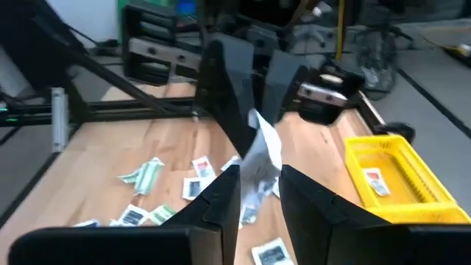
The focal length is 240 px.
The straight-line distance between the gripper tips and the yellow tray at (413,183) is 0.430 m.
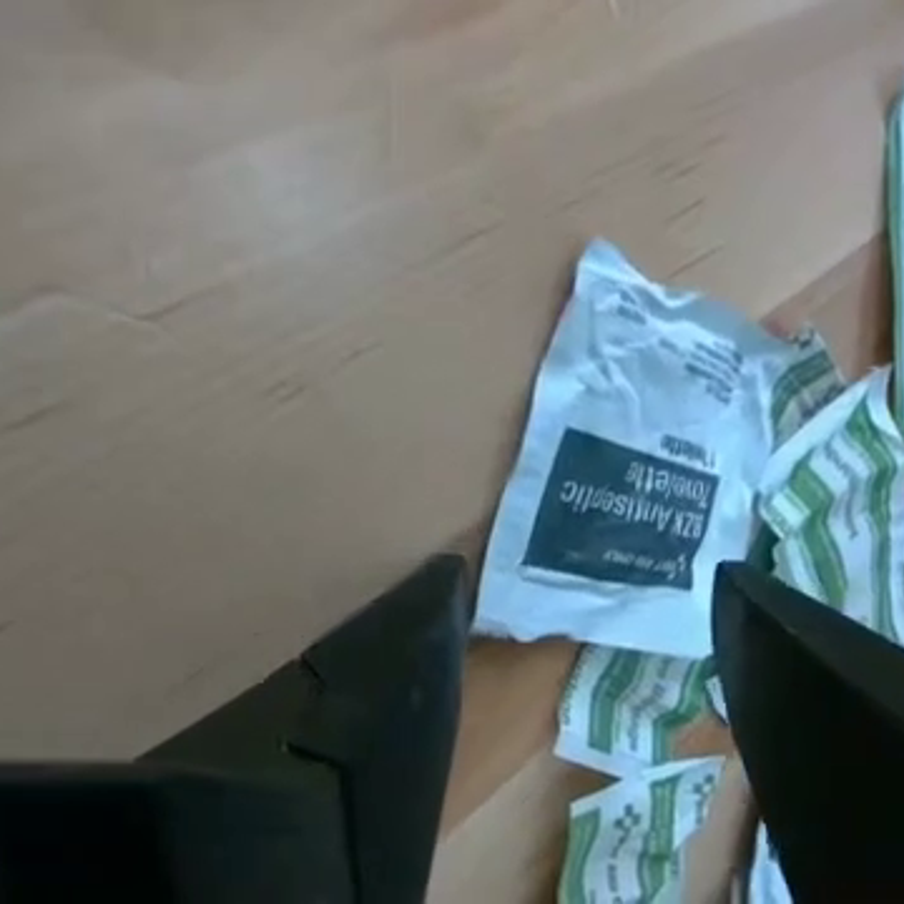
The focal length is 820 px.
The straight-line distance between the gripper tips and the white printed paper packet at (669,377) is 0.033 m.
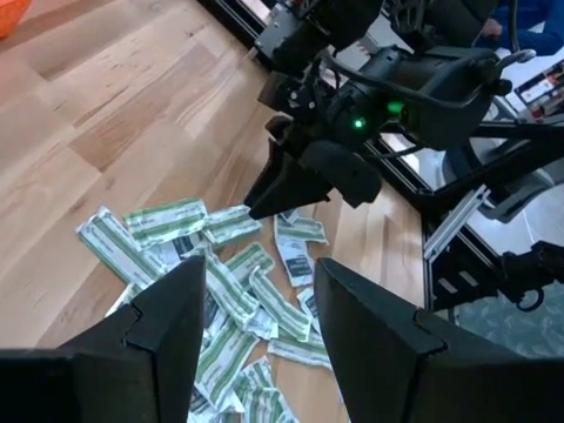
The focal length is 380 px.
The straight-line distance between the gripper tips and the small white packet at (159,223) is 0.246 m.
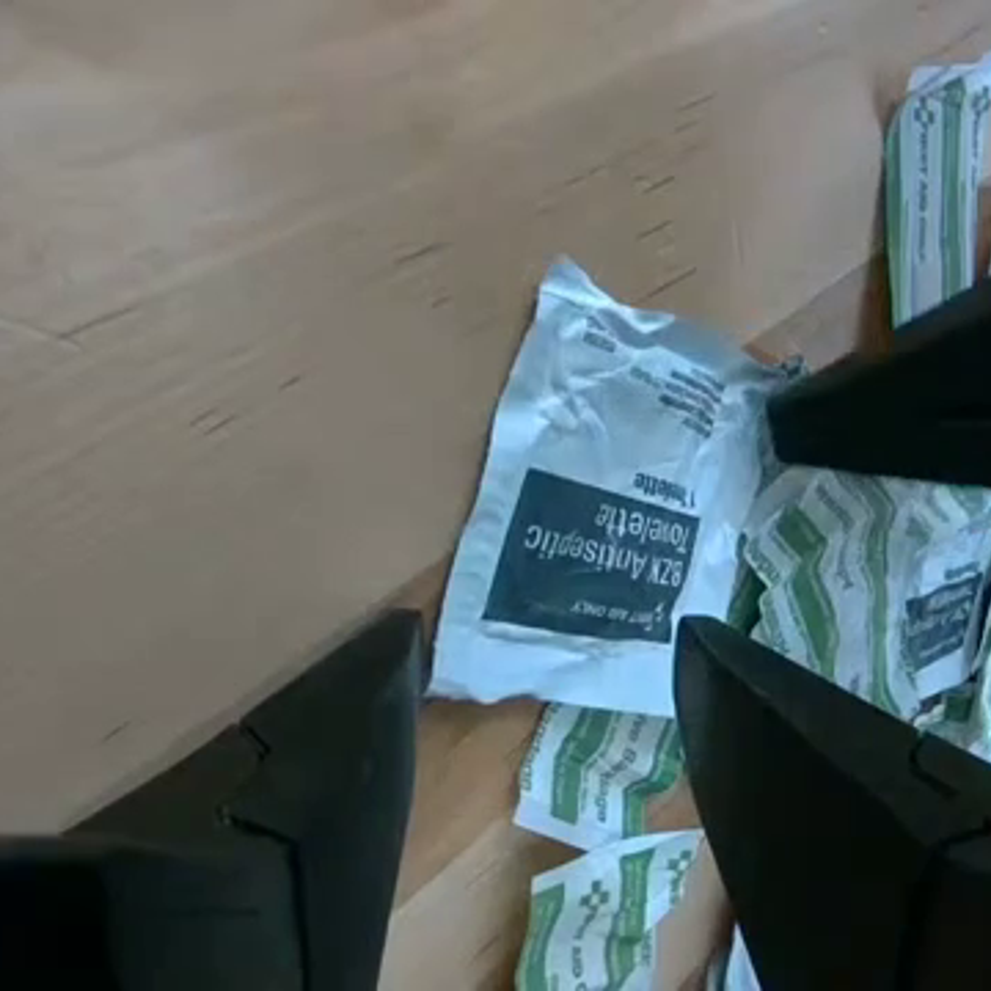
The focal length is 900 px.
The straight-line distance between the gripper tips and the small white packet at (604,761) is 0.031 m.
